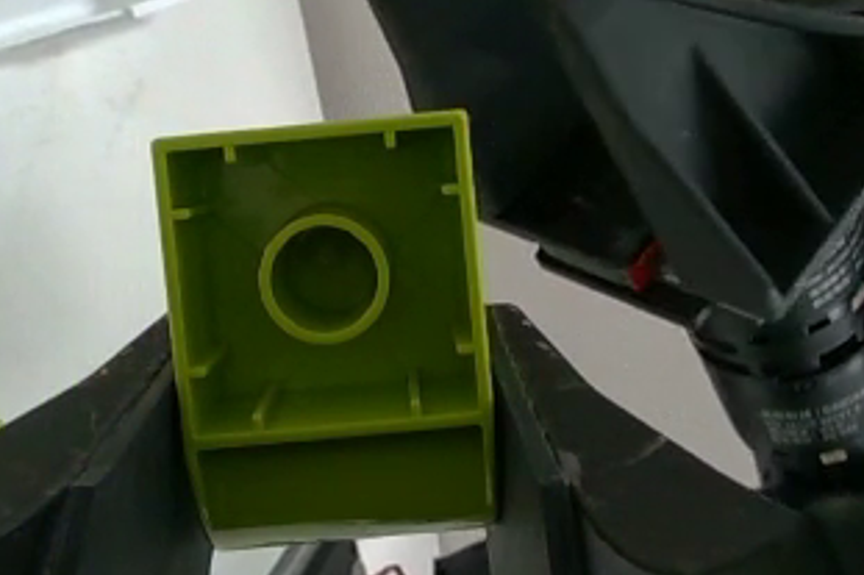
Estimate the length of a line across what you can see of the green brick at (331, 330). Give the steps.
Physical size: about 3.3 cm
Opposite edges: (172, 345), (482, 316)
Size in pixels = sqrt((482 - 172)^2 + (345 - 316)^2) = 311 px
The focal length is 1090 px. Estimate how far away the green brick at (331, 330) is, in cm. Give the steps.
Distance = focal length * physical size / size in pixels = 1090 * 3.3 / 311 = 11.6 cm
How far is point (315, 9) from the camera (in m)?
0.786
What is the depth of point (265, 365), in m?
0.121
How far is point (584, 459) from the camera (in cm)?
8.9
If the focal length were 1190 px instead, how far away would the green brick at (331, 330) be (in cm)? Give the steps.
Distance = focal length * physical size / size in pixels = 1190 * 3.3 / 311 = 12.6 cm
